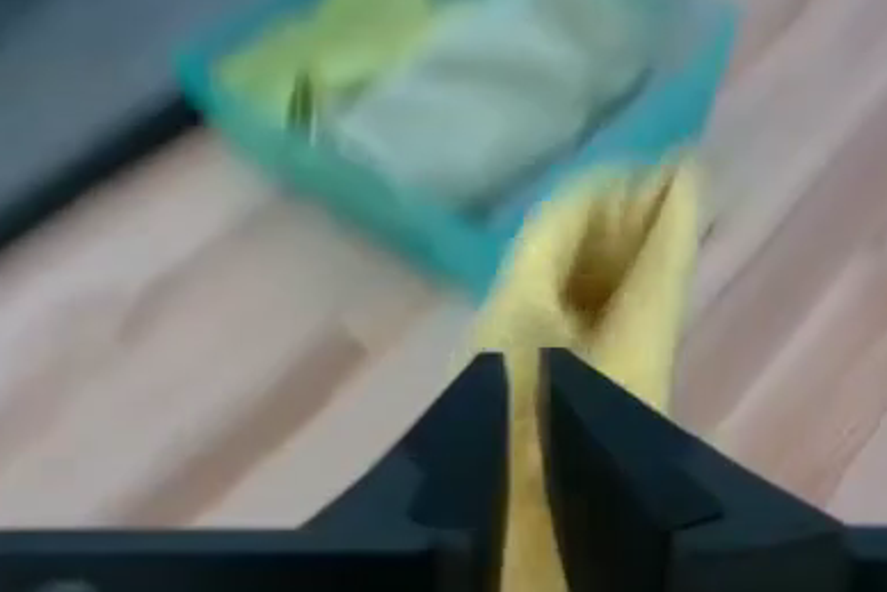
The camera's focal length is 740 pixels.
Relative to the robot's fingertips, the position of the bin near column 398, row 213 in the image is higher.
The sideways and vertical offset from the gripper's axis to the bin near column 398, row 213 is 3 cm left and 4 cm down.
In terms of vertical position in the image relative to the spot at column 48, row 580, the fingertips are further up.
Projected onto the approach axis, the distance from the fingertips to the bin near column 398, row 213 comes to 22 cm.
